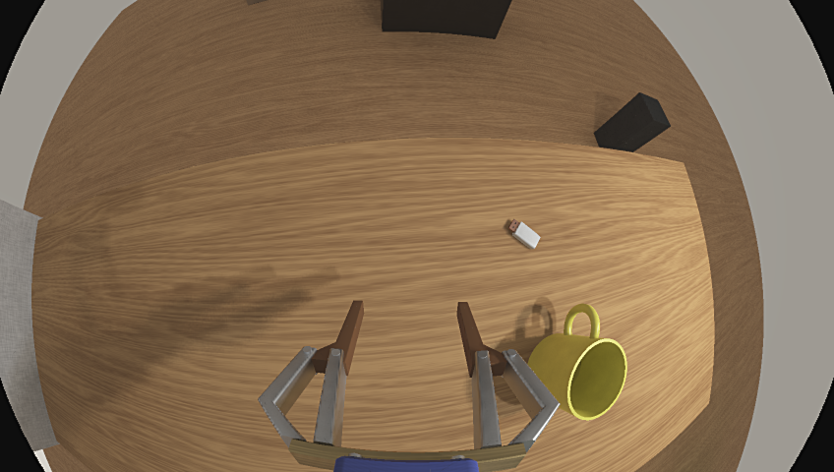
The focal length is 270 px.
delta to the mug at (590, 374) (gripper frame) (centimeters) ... 21.8 to the right, 14.8 down and 3.9 forward
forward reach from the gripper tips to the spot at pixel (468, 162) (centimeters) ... 19.9
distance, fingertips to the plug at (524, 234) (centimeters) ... 19.6
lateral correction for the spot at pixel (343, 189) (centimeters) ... 7.9 to the left
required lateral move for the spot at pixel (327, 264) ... left
